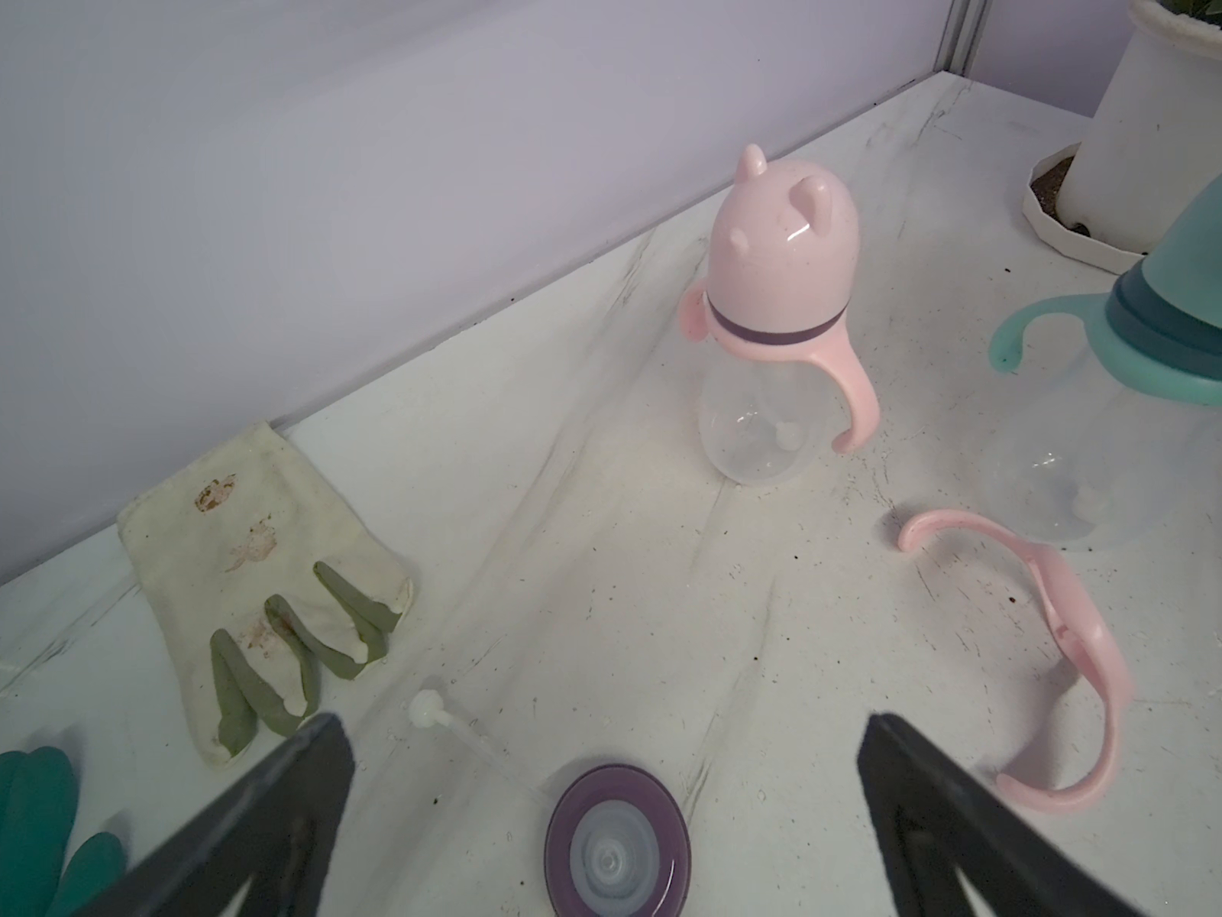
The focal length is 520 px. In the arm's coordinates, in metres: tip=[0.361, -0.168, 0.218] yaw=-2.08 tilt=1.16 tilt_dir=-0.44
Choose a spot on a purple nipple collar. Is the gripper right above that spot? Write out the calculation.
Purple nipple collar: pixel (616, 841)
Spot straight below the gripper: (680, 835)
Gap right in the image ≈ -0.028 m
Gap up in the image ≈ -0.002 m
Image right, in the arm's axes = (cos(yaw), sin(yaw)) = (cos(-2.08), sin(-2.08)) = (-0.487, -0.873)
Image up, in the arm's axes = (-sin(yaw), cos(yaw)) = (0.873, -0.487)
Move = gap right · image right + gap up · image up = -0.028 · (-0.487, -0.873) + (-0.002) · (0.873, -0.487) = (0.012, 0.025) m
Target = tip + move = (0.361, -0.168) + (0.012, 0.025) = (0.373, -0.143) m
Length of the move = √(0.012² + 0.025²) = 0.028 m
Lined up (within 0.02 m)? 0.028 ≥ 0.02, so no
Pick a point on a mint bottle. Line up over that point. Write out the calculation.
Mint bottle: pixel (1200, 333)
Spot straight below the gripper: (680, 835)
Gap right in the image ≈ 0.208 m
Gap up in the image ≈ 0.126 m
Image right, in the arm's axes = (cos(yaw), sin(yaw)) = (cos(-2.08), sin(-2.08)) = (-0.487, -0.873)
Image up, in the arm's axes = (-sin(yaw), cos(yaw)) = (0.873, -0.487)
Move = gap right · image right + gap up · image up = 0.208 · (-0.487, -0.873) + 0.126 · (0.873, -0.487) = (0.009, -0.243) m
Target = tip + move = (0.361, -0.168) + (0.009, -0.243) = (0.370, -0.411) m
Length of the move = √(0.009² + (-0.243)²) = 0.243 m
Lined up already (within 0.02 m)? 0.243 ≥ 0.02, so no
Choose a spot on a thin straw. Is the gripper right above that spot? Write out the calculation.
Thin straw: pixel (439, 715)
Spot straight below the gripper: (680, 835)
Gap right in the image ≈ -0.130 m
Gap up in the image ≈ 0.054 m
Image right, in the arm's axes = (cos(yaw), sin(yaw)) = (cos(-2.08), sin(-2.08)) = (-0.487, -0.873)
Image up, in the arm's axes = (-sin(yaw), cos(yaw)) = (0.873, -0.487)
Move = gap right · image right + gap up · image up = -0.130 · (-0.487, -0.873) + 0.054 · (0.873, -0.487) = (0.110, 0.087) m
Target = tip + move = (0.361, -0.168) + (0.110, 0.087) = (0.471, -0.081) m
Length of the move = √(0.110² + 0.087²) = 0.140 m
Lined up (within 0.02 m)? 0.140 ≥ 0.02, so no
